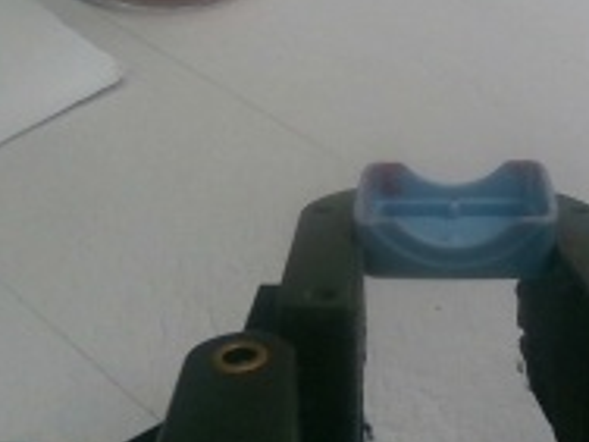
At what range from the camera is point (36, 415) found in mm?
153

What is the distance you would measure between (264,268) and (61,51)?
0.368 ft

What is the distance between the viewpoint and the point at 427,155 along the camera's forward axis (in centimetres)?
21.2

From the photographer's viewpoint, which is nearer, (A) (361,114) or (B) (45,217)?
(B) (45,217)

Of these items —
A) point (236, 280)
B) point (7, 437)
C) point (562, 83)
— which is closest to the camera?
point (7, 437)

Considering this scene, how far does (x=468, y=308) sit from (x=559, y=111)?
96 mm

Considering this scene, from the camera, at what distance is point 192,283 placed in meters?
0.177

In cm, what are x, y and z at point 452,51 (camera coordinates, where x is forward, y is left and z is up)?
(25.0, -6.0, 6.4)

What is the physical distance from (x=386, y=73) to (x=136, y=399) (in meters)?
0.141

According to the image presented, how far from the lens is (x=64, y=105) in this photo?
8.62 inches

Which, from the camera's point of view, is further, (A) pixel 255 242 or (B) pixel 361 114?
(B) pixel 361 114

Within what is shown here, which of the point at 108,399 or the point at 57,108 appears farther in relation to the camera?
the point at 57,108

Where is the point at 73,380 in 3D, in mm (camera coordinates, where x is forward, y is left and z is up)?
(158, 48, -35)

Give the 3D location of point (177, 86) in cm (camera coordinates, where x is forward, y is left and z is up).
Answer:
(22.9, 3.7, 4.4)

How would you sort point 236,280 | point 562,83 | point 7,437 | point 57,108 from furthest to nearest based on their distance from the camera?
point 562,83, point 57,108, point 236,280, point 7,437

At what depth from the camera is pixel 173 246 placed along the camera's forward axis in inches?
7.27

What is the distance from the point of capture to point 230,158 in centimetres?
20.8

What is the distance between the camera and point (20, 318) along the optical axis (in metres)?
0.168

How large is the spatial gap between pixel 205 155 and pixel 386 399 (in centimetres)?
9.3

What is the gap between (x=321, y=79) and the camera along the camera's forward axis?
9.26 inches

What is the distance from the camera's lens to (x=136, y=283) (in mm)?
176

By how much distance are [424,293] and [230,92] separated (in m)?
0.097

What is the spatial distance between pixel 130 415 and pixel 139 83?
11.6 cm
